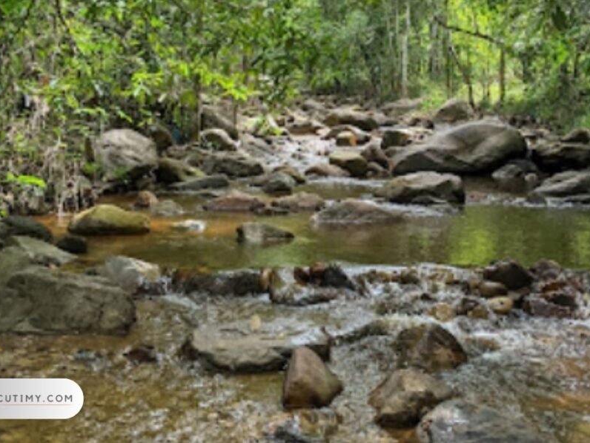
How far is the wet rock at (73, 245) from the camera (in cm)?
772.9
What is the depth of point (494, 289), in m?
6.25
